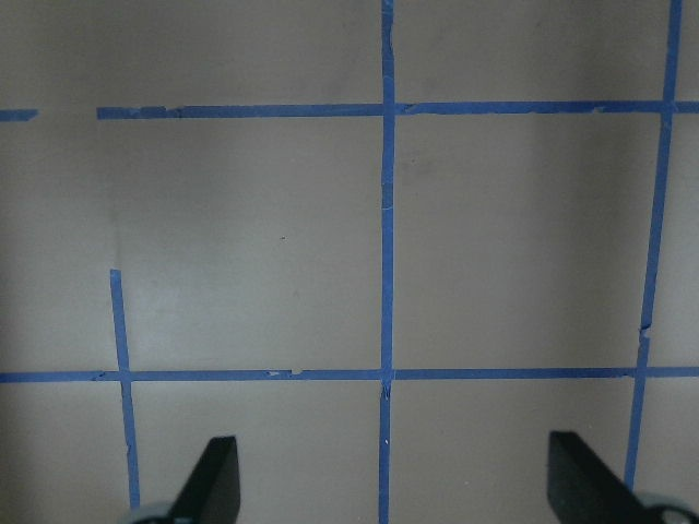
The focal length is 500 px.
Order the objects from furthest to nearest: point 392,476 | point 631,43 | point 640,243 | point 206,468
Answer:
point 392,476 > point 640,243 > point 631,43 > point 206,468

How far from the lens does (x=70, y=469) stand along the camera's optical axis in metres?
0.49

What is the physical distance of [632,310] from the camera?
18.12 inches

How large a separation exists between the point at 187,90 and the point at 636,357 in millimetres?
469

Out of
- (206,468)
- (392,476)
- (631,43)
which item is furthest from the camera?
(392,476)

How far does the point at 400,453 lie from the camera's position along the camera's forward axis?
48.7 centimetres

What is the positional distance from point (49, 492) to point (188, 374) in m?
0.19

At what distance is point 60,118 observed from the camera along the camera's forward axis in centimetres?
43.2

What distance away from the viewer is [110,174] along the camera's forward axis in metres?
0.44

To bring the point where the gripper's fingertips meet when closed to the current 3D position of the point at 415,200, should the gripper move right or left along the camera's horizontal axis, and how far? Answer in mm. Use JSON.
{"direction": "right", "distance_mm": 42}

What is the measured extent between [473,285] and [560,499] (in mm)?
327

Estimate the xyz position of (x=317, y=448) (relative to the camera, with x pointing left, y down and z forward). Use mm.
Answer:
(37, 183, 487)

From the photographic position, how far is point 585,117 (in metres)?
0.43

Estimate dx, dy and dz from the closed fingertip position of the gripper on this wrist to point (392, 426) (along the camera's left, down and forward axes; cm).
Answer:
(-2.4, 10.0, 32.3)

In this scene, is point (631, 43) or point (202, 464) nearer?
point (202, 464)

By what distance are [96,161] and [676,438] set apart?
1.952ft

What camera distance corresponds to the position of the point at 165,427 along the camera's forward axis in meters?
0.48

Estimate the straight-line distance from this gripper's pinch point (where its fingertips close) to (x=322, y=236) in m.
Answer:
0.30

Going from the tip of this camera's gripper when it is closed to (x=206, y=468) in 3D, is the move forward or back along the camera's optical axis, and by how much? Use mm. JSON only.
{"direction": "back", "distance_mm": 34}

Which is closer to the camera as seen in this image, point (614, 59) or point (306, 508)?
point (614, 59)

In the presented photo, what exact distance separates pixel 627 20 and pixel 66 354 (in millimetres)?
575

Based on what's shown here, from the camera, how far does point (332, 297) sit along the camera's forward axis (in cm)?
46.0

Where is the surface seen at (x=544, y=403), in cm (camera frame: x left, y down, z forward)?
(-17.8, 13.7, 47.7)

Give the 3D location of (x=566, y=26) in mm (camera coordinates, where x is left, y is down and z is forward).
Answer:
(-174, -192, 416)

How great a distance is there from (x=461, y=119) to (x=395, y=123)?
0.06m

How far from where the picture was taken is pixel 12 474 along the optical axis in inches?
19.45
